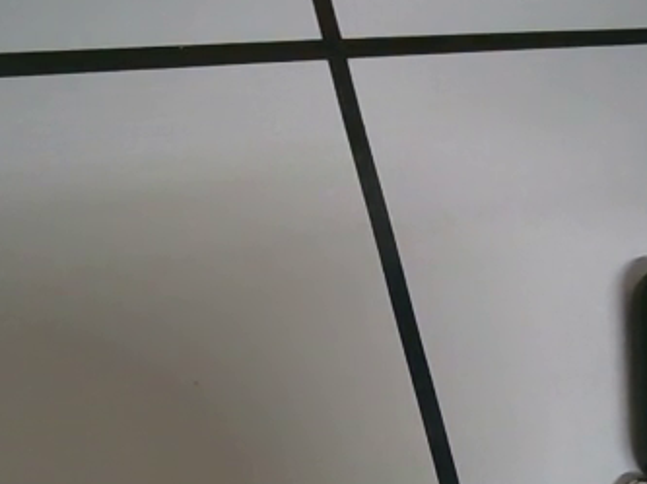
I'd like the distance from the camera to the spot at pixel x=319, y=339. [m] 0.132 m.
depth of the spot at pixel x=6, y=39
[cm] Close to 13.0 cm.
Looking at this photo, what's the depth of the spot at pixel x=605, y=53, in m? The camera is 0.170 m from the spot at pixel x=605, y=53.
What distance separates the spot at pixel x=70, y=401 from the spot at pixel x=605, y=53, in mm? Best guess: 131 mm.
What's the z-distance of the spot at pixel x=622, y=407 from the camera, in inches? 5.8 in.
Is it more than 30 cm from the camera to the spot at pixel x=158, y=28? No
